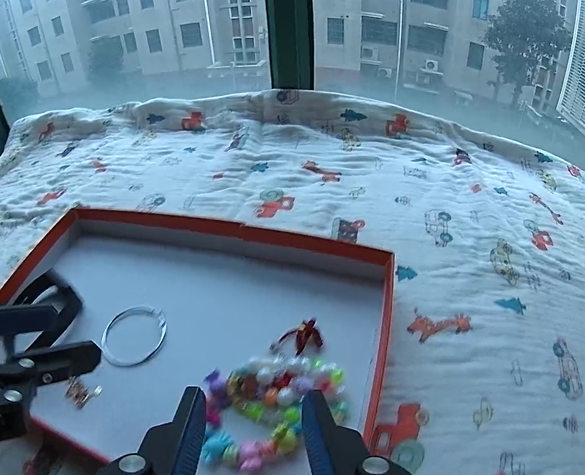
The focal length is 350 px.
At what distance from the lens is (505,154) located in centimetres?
42.0

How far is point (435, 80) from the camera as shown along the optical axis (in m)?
0.427

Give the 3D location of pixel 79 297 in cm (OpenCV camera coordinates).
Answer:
(-17.4, 4.3, 24.9)

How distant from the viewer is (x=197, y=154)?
41.2cm

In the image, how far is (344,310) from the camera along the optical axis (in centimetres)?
24.1

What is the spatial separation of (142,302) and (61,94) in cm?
50.7

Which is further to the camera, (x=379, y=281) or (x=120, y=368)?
(x=379, y=281)

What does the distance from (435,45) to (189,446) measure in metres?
0.500

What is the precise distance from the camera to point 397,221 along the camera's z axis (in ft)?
1.041

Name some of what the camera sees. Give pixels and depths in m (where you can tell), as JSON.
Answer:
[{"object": "small red charm", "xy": [304, 336], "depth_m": 0.214}, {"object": "colourful beaded bracelet", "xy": [278, 413]}]

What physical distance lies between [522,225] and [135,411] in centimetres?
39.0

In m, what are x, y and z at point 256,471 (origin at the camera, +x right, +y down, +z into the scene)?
(-0.017, 0.124, 0.156)

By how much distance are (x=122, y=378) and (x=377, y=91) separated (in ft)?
1.491

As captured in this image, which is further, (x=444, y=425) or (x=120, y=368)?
(x=120, y=368)

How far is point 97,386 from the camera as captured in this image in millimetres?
190

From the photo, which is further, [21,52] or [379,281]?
[21,52]

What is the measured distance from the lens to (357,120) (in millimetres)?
433

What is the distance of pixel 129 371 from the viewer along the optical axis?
201mm
